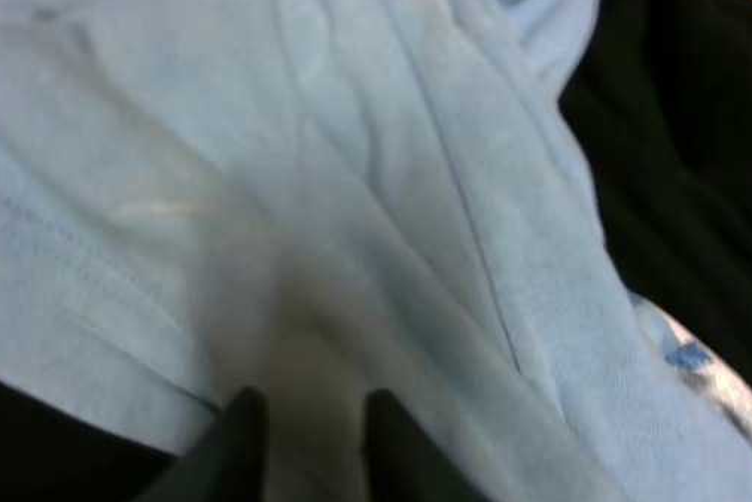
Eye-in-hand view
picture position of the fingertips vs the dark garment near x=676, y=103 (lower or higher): lower
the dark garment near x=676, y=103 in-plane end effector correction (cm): 11.1 to the right, then 4.7 up
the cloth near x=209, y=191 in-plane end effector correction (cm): 2.8 to the left, then 2.8 up
